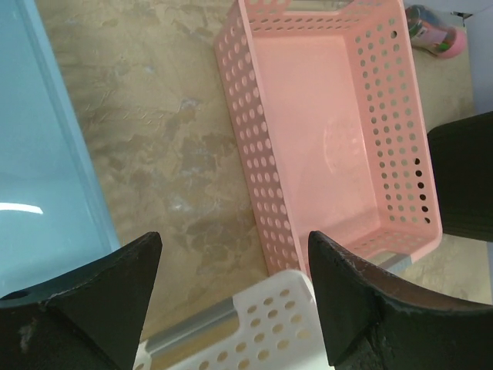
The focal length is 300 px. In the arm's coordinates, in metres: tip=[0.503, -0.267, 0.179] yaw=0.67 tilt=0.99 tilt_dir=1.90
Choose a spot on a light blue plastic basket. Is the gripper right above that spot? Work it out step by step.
Light blue plastic basket: pixel (57, 229)
Where the gripper would land: (165, 224)
Offset right in the picture: about -0.088 m
Offset up in the picture: about -0.002 m
Picture right, in the arm's axes = (cos(yaw), sin(yaw)) = (cos(0.67), sin(0.67)) = (0.784, 0.621)
Picture up, in the arm's axes = (-sin(yaw), cos(yaw)) = (-0.621, 0.784)
Move = offset right * picture right + offset up * picture up = -0.088 * (0.784, 0.621) + (-0.002) * (-0.621, 0.784) = (-0.068, -0.056) m
Goal = tip + move = (0.503, -0.267) + (-0.068, -0.056) = (0.435, -0.323) m
Length of the move = sqrt((-0.068)^2 + (-0.056)^2) = 0.088 m
Lined up (within 0.02 m)? 0.088 >= 0.02, so no
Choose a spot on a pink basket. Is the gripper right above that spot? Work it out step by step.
Pink basket: pixel (320, 86)
Where the gripper would land: (165, 224)
Offset right in the picture: about 0.187 m
Offset up in the picture: about 0.170 m
Picture right, in the arm's axes = (cos(yaw), sin(yaw)) = (cos(0.67), sin(0.67)) = (0.784, 0.621)
Picture up, in the arm's axes = (-sin(yaw), cos(yaw)) = (-0.621, 0.784)
Move = offset right * picture right + offset up * picture up = 0.187 * (0.784, 0.621) + 0.170 * (-0.621, 0.784) = (0.041, 0.249) m
Goal = tip + move = (0.503, -0.267) + (0.041, 0.249) = (0.544, -0.018) m
Length of the move = sqrt(0.041^2 + 0.249^2) = 0.252 m
Lined up (within 0.02 m)? 0.252 >= 0.02, so no
